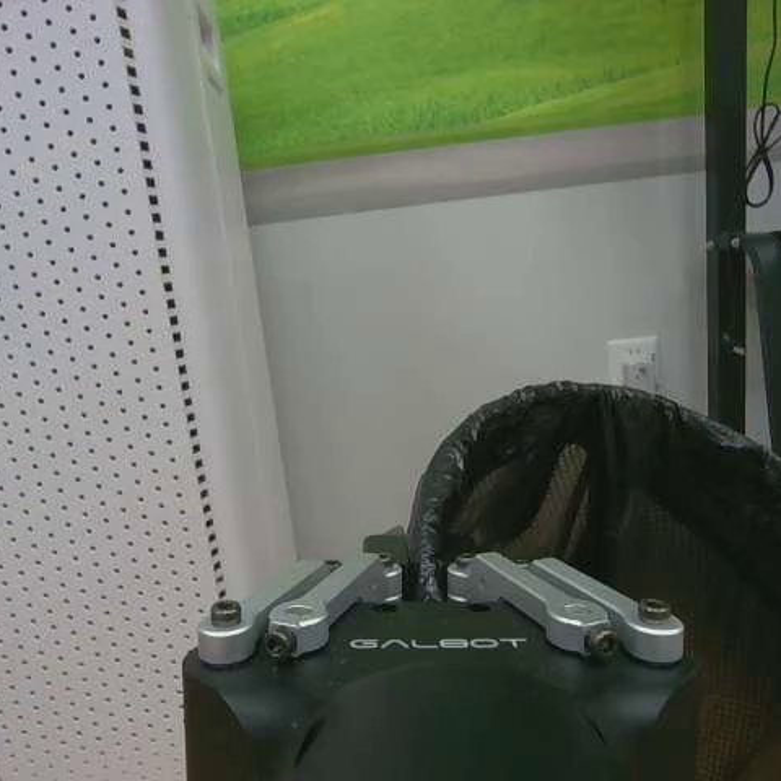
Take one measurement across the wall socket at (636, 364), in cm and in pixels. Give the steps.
Actual size ~ 7.9 cm
Edge pixels: (609, 366), (658, 364)
Size in pixels = sqrt((658 - 609)**2 + (366 - 364)**2) = 49 px
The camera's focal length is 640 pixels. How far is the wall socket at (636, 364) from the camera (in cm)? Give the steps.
Depth = focal length * actual size / size in pixels = 640 * 7.9 / 49 = 103.2 cm
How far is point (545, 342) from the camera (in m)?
1.081
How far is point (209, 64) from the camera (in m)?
0.661
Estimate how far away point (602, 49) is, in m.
0.984
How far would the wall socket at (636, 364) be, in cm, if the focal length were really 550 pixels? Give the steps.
Depth = focal length * actual size / size in pixels = 550 * 7.9 / 49 = 88.7 cm
